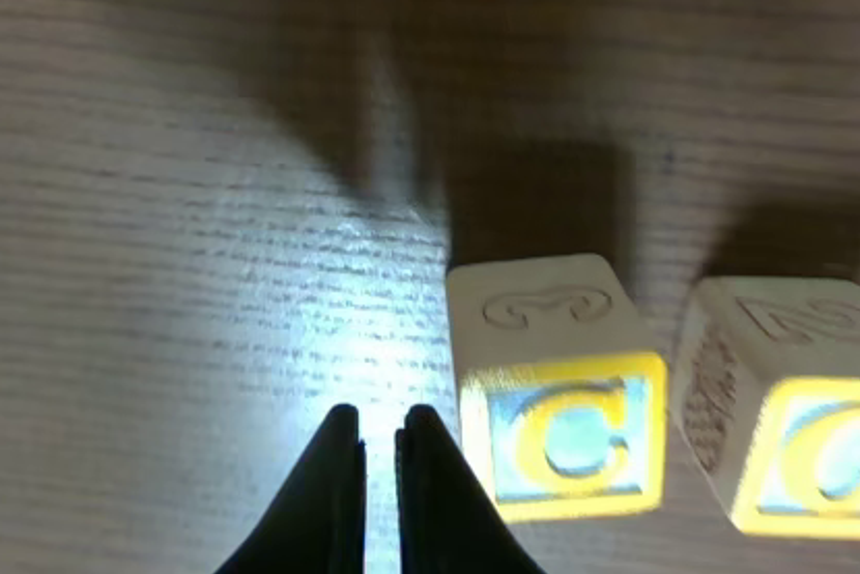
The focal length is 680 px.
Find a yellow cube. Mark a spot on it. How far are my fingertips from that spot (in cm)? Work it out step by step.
Where the fingertips would meet: pixel (368, 444), depth: about 9.5 cm
Yellow cube: pixel (823, 413), depth: about 9.6 cm
Forward = object depth - fingertip depth = 9.6 - 9.5 = 0.1 cm
Right of the fingertips: about 6.5 cm
Down from the fingertips: about -0.4 cm
Distance = sqrt(forward^2 + right^2 + down^2) = sqrt(0.1^2 + 6.5^2 + (-0.4)^2) = 6.5 cm
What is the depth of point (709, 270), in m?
0.121
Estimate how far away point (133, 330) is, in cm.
13.0
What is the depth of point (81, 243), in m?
0.123
